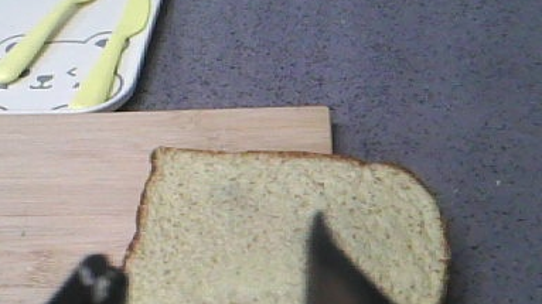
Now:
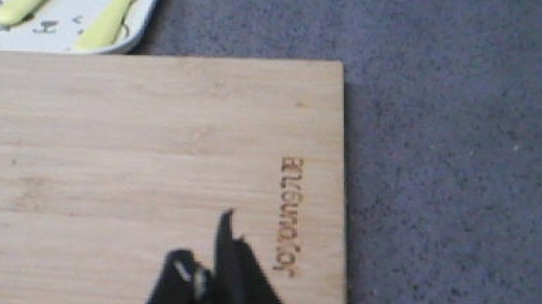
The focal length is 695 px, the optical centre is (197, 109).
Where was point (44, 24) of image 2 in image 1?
[40, 79]
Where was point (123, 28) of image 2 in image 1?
[117, 79]
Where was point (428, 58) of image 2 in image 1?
[411, 91]
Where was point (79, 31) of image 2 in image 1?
[75, 85]
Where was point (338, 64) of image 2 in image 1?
[325, 108]
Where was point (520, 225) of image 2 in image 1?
[504, 265]
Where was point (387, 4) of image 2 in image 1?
[369, 35]
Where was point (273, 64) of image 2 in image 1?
[263, 112]
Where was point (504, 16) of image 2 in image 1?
[482, 40]
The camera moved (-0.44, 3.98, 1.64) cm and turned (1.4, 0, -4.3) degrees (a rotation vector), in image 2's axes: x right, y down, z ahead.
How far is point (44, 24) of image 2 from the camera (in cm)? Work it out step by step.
Same point in image 1: (40, 79)
Lens distortion: small
Without the rotation = (40, 79) rotated by (-1.4, 0, 4.3) degrees = (42, 84)
Disparity in y = 84 − 24 = 60 px
Pixels from centre = 84 − 109 = -25 px
Depth = (focal length × move down − pixels from centre × move ahead) / disparity = (695 × 3.98 − (-25) × 1.64) / 60 = (2766.1 − (-41)) / 60 = 2807.1 / 60 = 46.8 cm
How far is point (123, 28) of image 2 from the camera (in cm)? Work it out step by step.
Same point in image 1: (117, 79)
Lens distortion: small
Without the rotation = (117, 79) rotated by (-1.4, 0, 4.3) degrees = (119, 90)
Disparity in y = 90 − 28 = 62 px
Pixels from centre = 90 − 109 = -19 px
Depth = (focal length × move down − pixels from centre × move ahead) / disparity = (695 × 3.98 − (-19) × 1.64) / 62 = (2766.1 − (-31.16)) / 62 = 2797.26 / 62 = 45.1 cm
